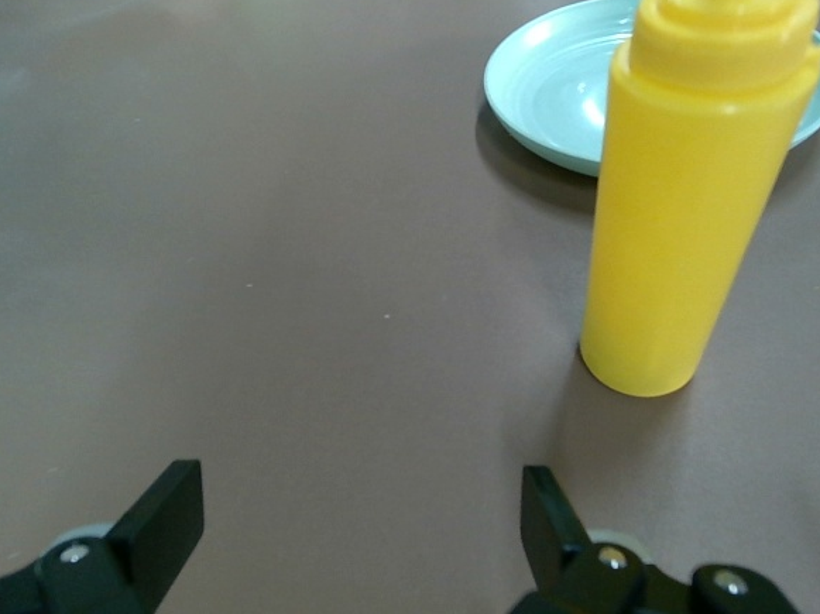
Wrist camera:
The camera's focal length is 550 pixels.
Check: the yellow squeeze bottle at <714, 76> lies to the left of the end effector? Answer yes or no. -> No.
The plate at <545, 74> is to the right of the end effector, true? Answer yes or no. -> Yes.
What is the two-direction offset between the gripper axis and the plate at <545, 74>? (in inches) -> Right 4.4 in; up 6.9 in.
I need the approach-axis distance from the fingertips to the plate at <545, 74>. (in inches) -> Approximately 9.1 in.
